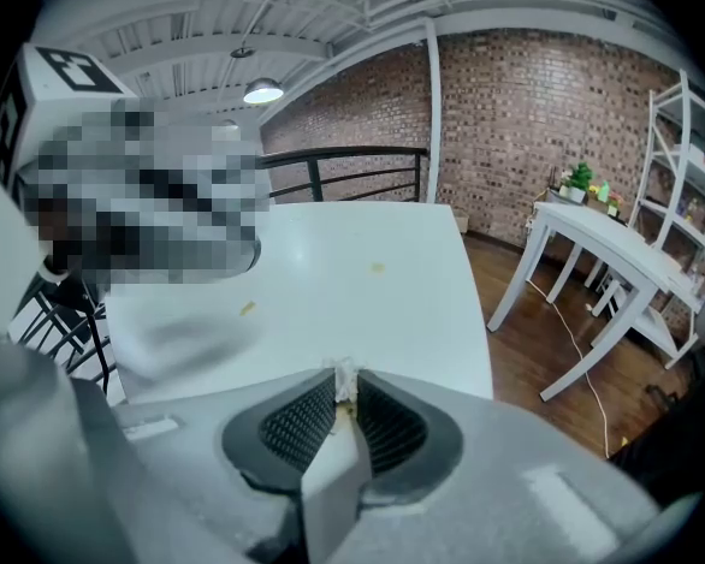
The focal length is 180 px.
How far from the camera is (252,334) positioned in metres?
0.146

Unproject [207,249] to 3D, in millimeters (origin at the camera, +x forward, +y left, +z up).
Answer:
(71, 68, 15)

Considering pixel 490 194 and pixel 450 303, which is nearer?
pixel 450 303

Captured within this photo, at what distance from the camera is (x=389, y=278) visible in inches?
7.71

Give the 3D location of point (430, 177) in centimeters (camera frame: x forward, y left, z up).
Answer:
(183.7, -89.2, 119.4)

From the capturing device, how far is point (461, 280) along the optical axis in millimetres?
181

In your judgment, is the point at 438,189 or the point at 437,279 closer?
the point at 437,279

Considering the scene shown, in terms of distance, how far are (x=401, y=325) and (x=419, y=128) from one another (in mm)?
2545

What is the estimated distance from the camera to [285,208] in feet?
1.722

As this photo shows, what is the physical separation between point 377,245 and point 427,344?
166 mm

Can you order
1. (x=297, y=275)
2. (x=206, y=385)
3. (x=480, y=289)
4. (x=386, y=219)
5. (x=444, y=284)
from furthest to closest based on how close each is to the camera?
(x=480, y=289) > (x=386, y=219) > (x=297, y=275) > (x=444, y=284) > (x=206, y=385)

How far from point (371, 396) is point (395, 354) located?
0.144 ft

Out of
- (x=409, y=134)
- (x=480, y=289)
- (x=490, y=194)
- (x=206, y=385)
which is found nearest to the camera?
(x=206, y=385)

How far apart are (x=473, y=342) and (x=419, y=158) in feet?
7.605

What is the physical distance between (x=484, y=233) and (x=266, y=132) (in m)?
5.985

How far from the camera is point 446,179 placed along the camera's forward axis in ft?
6.022

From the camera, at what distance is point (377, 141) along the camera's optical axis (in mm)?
2195

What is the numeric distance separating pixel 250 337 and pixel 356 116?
323.4 centimetres

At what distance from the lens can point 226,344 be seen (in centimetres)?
13.8

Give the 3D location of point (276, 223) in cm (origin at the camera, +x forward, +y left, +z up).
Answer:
(41.1, 18.5, 14.4)

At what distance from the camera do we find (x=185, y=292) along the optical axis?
0.684 feet

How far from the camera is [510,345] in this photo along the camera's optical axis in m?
0.840

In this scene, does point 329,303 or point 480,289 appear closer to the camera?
point 329,303
